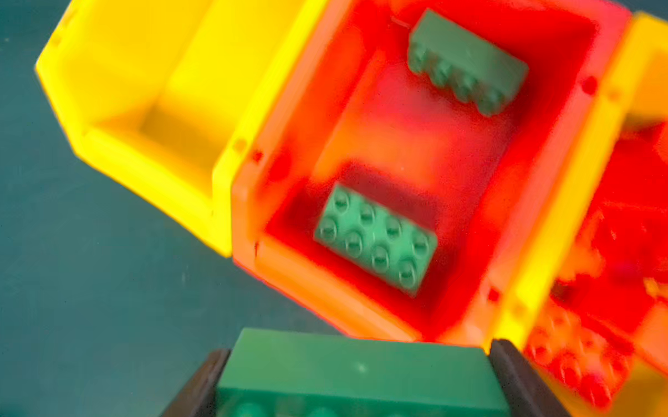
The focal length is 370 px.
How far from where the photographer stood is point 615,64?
0.469 feet

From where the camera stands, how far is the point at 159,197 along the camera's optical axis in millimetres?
213

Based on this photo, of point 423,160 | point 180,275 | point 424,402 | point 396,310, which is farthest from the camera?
point 180,275

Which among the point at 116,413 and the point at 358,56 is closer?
the point at 358,56

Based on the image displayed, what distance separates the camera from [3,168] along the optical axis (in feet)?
0.900

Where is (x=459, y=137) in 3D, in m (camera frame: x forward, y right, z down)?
(0.224, 0.077, -0.042)

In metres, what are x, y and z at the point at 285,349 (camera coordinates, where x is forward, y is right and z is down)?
(0.086, -0.010, 0.028)

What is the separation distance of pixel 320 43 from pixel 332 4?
1.8 centimetres

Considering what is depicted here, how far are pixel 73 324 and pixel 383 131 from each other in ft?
0.780

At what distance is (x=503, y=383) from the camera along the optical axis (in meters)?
0.082

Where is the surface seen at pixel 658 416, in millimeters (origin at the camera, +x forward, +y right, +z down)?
(199, 164, 97)

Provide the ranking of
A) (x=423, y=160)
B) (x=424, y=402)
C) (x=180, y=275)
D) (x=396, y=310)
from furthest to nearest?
(x=180, y=275) → (x=423, y=160) → (x=396, y=310) → (x=424, y=402)

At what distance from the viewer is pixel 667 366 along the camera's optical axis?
0.148m

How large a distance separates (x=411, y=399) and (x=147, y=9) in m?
0.225

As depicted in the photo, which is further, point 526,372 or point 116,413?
point 116,413

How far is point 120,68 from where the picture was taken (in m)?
0.210

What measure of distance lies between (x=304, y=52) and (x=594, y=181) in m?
0.130

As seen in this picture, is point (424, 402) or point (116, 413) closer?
point (424, 402)

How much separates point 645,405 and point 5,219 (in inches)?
16.22

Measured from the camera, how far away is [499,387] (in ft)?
0.269

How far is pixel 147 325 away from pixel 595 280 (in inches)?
10.21

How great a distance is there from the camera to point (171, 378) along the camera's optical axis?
0.251 m

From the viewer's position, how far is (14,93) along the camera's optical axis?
275 mm
